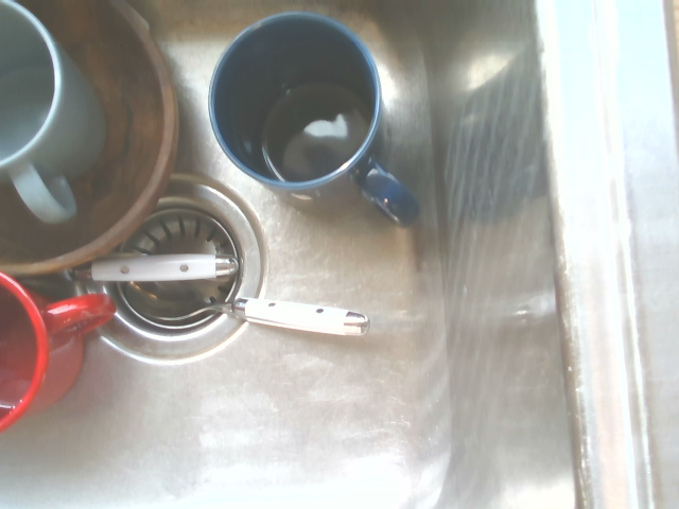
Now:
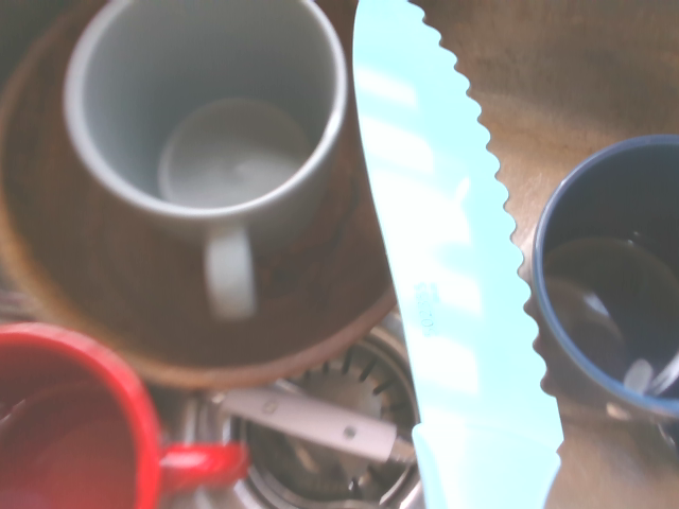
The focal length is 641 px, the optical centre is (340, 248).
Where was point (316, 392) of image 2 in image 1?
[165, 248]
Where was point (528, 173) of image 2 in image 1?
hidden
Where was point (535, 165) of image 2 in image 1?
hidden
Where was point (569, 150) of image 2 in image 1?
hidden
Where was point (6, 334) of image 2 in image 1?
out of view
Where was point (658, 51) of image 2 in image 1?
out of view
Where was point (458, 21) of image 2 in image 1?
out of view
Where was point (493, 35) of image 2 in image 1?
out of view
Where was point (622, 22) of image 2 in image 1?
out of view
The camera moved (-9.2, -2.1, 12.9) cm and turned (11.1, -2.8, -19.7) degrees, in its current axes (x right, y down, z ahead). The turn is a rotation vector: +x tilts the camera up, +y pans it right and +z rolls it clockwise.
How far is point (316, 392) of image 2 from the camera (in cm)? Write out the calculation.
Same point in image 1: (165, 248)
Lens distortion: small
Without the rotation = (165, 248) rotated by (-11.1, 2.8, 19.7) degrees = (185, 316)
Shift in x = 185 − 316 = -131 px
Pixels from centre = 185 − 340 = -155 px
Depth = (focal length × move right − pixels from centre × move ahead) / shift = (641 × (-9.2) − (-155) × 12.9) / (-131) = (-5897.2 − (-1999.5)) / (-131) = -3897.7 / (-131) = 29.8 cm
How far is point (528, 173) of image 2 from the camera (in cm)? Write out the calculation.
Same point in image 1: hidden, so can't triangulate
Estimated depth ≈ 30.3 cm
